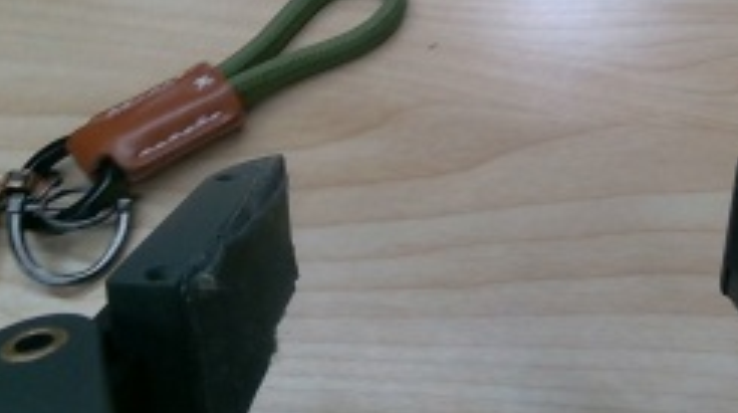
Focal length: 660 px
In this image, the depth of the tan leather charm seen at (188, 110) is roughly 16 cm.
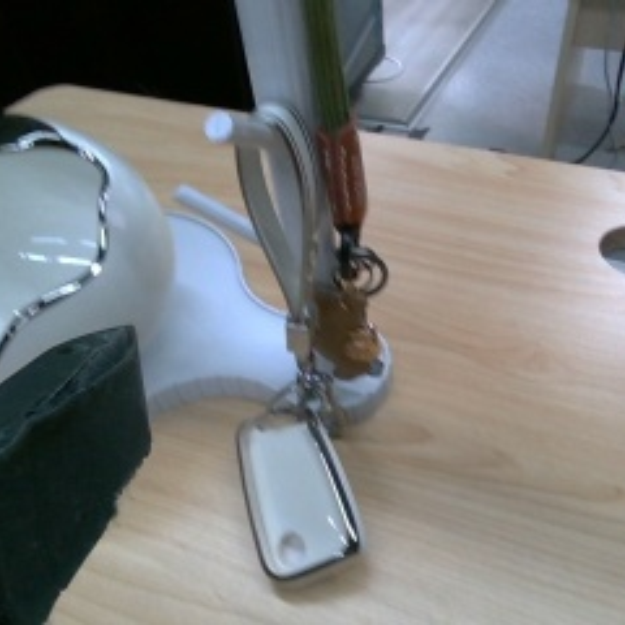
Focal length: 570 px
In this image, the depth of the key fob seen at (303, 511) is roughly 21 cm.
